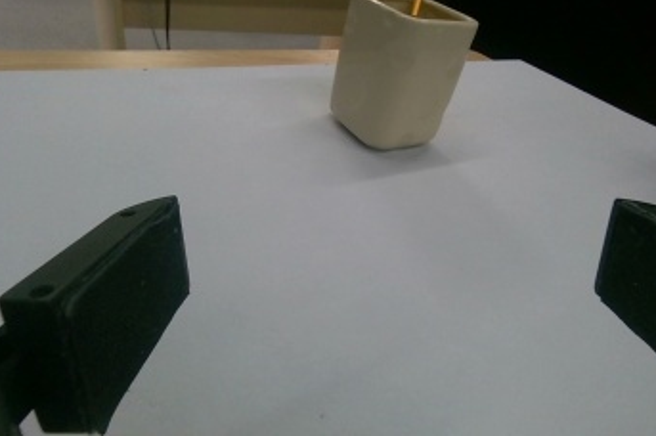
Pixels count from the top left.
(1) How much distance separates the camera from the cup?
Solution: About 29.9 cm
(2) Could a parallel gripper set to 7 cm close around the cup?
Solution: No
